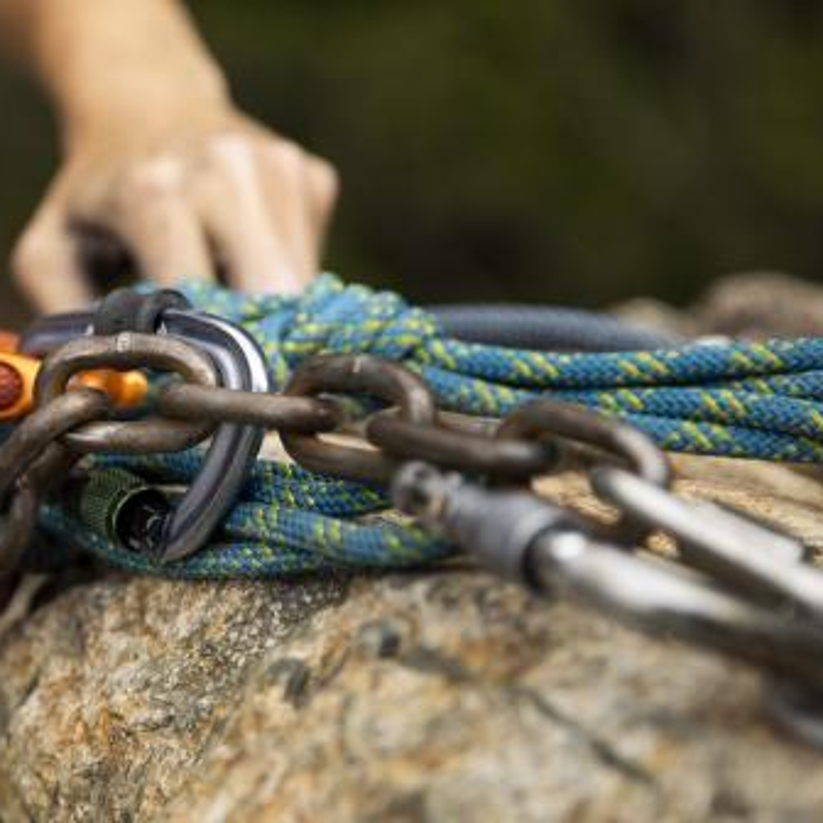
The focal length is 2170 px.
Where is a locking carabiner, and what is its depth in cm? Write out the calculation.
Location: (226, 437)
Opposite edges: (145, 319), (231, 505)
Size in the image = √((231 - 145)² + (505 - 319)²) = 205 px
Physical size ≈ 5.7 cm
Distance = focal length · physical size / size in the image = 2170 · 5.7 / 205 = 60.3 cm
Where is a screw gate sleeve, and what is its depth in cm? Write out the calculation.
Location: (500, 527)
Opposite edges: (444, 510), (579, 527)
Size in the image = √((579 - 444)² + (527 - 510)²) = 136 px
Physical size ≈ 3.3 cm
Distance = focal length · physical size / size in the image = 2170 · 3.3 / 136 = 52.7 cm
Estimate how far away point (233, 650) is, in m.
0.62
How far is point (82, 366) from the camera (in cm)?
61.0
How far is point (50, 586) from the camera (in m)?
0.72
